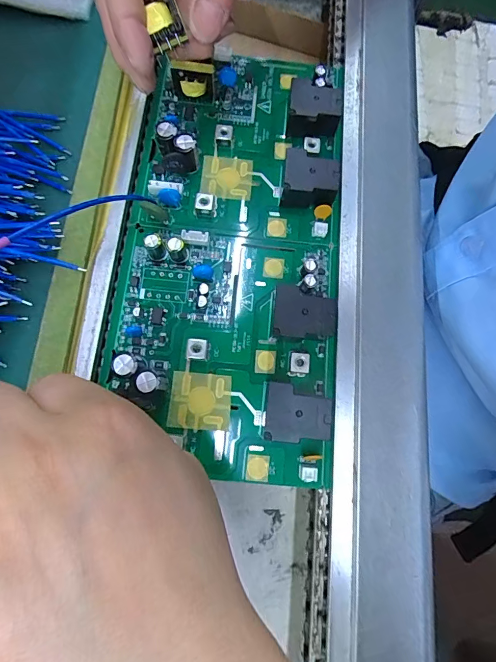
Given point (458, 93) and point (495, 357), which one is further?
point (458, 93)

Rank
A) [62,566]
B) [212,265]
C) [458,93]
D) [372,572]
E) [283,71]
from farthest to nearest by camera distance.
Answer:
1. [458,93]
2. [283,71]
3. [212,265]
4. [372,572]
5. [62,566]

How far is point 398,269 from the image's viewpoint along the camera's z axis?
21.5 cm

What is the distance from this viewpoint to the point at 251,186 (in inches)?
9.05

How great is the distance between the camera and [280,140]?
237 mm

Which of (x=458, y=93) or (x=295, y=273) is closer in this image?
(x=295, y=273)

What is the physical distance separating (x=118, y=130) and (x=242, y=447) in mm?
190

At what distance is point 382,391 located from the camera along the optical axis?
0.202 m

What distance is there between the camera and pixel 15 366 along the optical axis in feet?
0.641

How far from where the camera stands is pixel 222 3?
171 millimetres

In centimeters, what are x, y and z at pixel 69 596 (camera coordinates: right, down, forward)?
(-4.3, 6.4, 10.3)

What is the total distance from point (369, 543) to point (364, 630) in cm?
3.4

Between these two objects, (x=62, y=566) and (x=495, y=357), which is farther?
(x=495, y=357)

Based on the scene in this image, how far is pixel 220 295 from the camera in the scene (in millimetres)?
219

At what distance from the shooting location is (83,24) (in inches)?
9.20

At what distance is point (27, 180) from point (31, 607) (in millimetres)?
194

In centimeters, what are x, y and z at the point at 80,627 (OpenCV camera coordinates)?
(-3.9, 6.9, 10.1)

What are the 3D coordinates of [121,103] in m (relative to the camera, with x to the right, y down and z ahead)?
(-0.075, -0.135, 0.220)

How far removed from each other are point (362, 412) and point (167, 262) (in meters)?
0.132

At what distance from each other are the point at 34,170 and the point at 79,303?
0.260 ft

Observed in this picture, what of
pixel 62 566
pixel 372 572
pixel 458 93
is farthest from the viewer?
pixel 458 93

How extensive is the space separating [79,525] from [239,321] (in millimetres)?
127

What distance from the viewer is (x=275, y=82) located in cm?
24.4
